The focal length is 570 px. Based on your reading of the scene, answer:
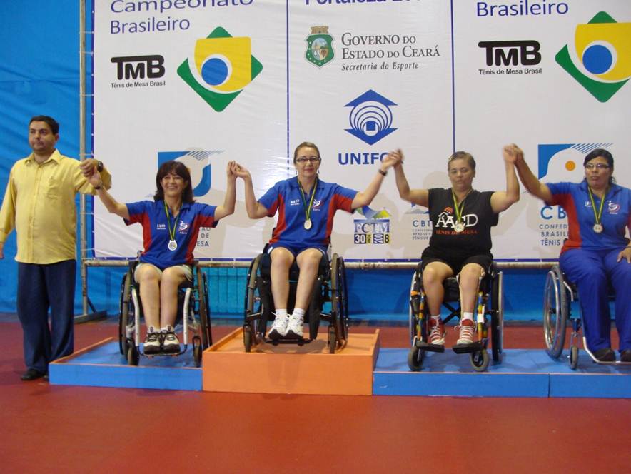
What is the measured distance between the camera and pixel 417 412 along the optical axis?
2.47 m

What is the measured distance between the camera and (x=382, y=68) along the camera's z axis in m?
4.60

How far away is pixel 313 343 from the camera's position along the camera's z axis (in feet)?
10.5

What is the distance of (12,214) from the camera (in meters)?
3.21

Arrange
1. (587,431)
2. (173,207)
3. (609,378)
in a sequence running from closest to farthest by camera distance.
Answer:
(587,431) < (609,378) < (173,207)

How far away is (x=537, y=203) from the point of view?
4.53 m

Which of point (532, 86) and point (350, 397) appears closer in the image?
point (350, 397)

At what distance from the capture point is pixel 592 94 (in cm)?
445

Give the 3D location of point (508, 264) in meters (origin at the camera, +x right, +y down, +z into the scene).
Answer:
(1.51, 0.21, 4.48)

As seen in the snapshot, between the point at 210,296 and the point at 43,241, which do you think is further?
the point at 210,296

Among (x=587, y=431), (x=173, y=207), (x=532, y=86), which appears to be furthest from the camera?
(x=532, y=86)

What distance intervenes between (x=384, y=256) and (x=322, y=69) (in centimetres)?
160

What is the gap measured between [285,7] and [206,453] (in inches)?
149

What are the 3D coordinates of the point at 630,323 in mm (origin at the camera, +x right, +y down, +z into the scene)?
(1471, 402, 2678)

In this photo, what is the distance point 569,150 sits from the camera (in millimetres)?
4445

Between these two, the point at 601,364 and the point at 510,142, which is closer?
the point at 601,364

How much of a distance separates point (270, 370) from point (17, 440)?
3.66 ft

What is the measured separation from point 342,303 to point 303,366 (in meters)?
0.37

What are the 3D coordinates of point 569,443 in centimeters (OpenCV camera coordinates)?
(93, 76, 210)

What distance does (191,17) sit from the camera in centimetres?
482

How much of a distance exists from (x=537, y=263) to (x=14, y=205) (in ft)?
12.0

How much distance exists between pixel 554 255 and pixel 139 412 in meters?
3.37

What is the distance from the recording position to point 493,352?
113 inches
